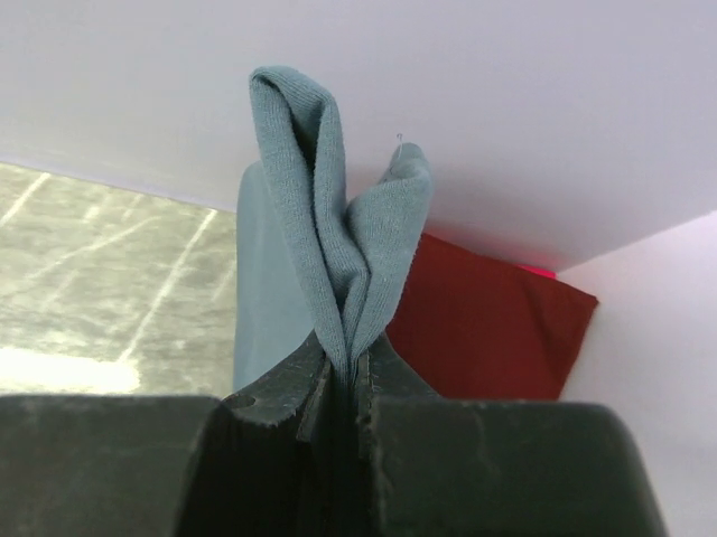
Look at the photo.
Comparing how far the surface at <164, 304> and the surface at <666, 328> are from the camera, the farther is the surface at <164, 304>.
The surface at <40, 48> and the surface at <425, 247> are 12.1 inches apart.
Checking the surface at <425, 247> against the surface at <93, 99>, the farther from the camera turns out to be the surface at <425, 247>.
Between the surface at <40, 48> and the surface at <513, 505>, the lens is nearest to the surface at <513, 505>.
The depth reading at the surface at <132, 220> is 15.9 inches.
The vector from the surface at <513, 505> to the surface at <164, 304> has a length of 16.1 inches.
